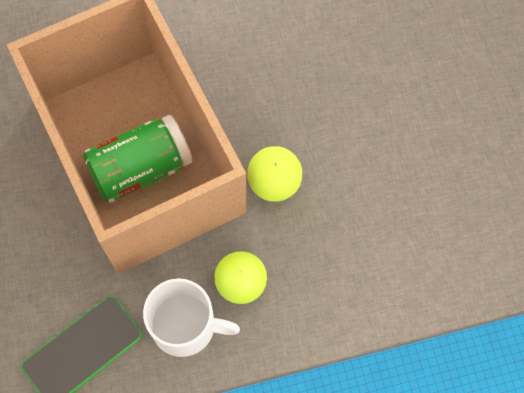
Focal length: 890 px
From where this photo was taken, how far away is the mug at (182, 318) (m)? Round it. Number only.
1.2
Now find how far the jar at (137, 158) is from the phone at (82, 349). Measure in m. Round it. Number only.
0.3
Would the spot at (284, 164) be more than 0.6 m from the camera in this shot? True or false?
true
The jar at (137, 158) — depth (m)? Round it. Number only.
1.2
